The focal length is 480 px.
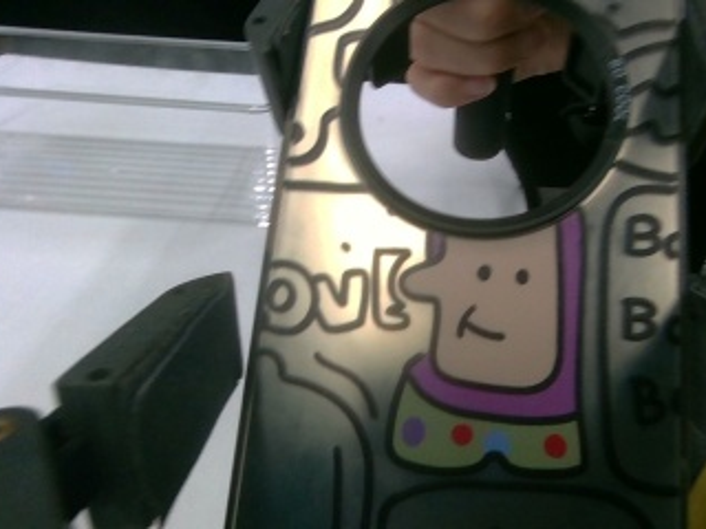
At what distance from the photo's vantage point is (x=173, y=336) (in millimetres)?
68

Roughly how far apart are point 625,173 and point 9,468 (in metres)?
0.093

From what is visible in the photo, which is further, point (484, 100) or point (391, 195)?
point (484, 100)

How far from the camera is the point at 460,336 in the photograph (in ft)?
0.255

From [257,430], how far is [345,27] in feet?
0.262

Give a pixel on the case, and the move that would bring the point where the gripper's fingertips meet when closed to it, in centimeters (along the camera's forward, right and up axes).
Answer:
(482,329), offset (-3.5, 0.0, -0.3)

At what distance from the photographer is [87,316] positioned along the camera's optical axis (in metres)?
0.235

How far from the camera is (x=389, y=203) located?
84 mm

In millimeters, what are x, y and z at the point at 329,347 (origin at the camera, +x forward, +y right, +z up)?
(80, -4, -14)

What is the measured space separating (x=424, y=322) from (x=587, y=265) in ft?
0.096

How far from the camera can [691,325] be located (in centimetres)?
7.2

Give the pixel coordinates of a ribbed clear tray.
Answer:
(95, 170)

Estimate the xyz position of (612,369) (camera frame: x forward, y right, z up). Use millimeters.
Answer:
(73, 42, -17)

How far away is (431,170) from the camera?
13.57 inches

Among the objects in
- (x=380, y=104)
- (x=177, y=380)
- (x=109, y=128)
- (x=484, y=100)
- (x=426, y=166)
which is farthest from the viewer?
(x=380, y=104)

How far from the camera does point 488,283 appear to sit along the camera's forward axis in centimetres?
7.9

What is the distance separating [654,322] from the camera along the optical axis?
0.240 ft

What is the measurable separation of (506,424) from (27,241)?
289 mm

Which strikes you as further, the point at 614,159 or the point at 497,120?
the point at 497,120
